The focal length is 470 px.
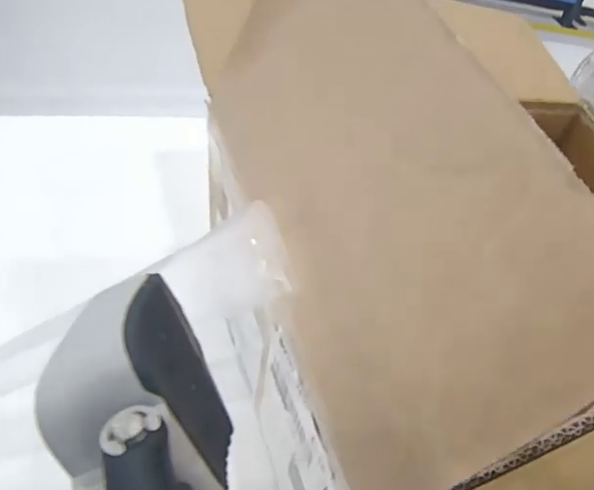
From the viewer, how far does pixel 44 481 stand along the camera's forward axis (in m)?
0.290

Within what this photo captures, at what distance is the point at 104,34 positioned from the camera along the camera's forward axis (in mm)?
1723

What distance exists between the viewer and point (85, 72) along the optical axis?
1.578 metres

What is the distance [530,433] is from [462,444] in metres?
0.022

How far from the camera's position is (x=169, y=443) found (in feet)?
0.283

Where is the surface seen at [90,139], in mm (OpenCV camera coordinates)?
(-187, -96, 482)

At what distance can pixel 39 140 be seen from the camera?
1.545 feet

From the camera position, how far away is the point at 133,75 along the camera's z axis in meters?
1.610

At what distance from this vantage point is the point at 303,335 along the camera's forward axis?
18.2 cm

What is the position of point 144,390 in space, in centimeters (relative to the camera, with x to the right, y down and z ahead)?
(-2.8, 2.7, 9.1)

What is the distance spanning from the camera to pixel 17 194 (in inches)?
16.85

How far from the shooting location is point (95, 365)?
92mm

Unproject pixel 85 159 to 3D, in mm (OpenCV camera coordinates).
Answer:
(-186, -74, 465)

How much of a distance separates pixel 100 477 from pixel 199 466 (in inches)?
0.71
